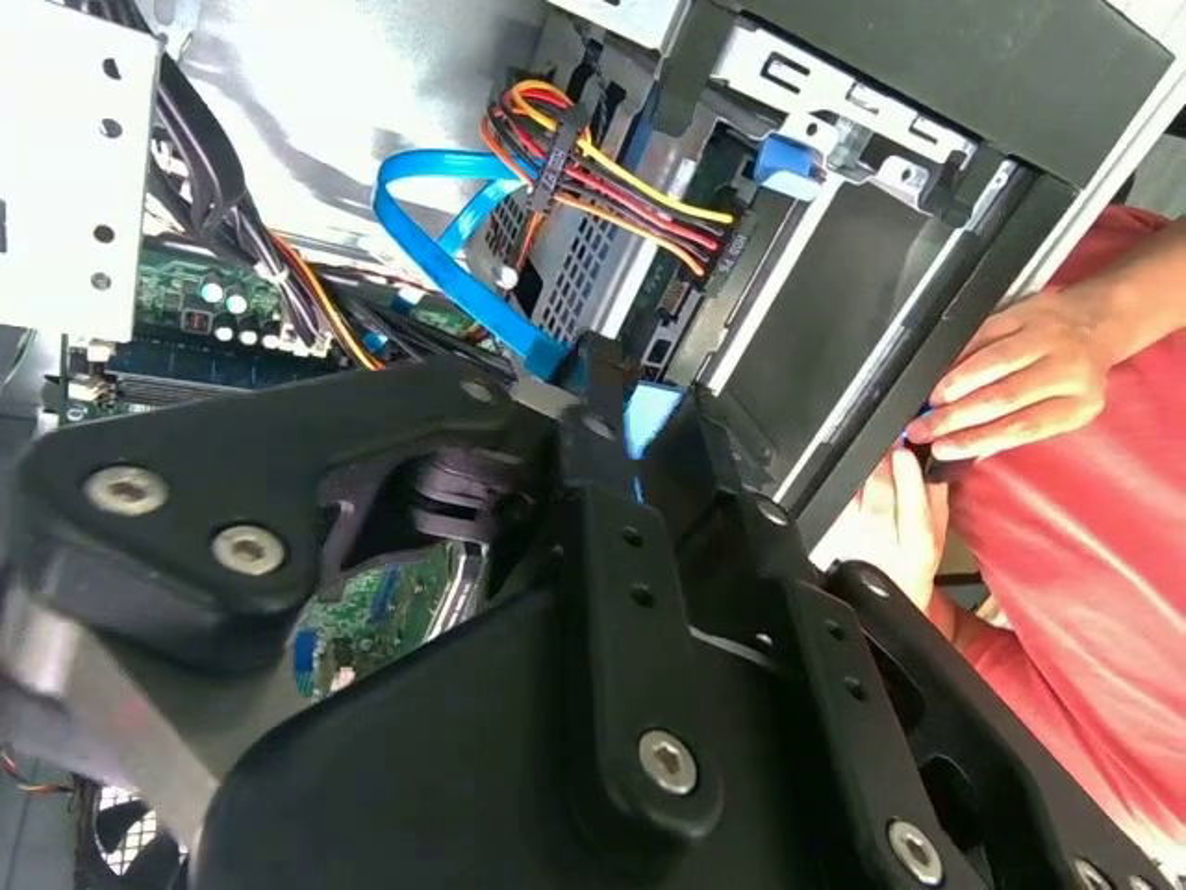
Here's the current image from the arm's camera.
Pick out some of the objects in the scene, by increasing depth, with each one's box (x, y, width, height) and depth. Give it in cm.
1. multicolored power cable: [482, 80, 252, 194]; 17.8 cm
2. green motherboard: [135, 245, 147, 91]; 28.7 cm
3. green motherboard: [295, 545, 157, 152]; 42.0 cm

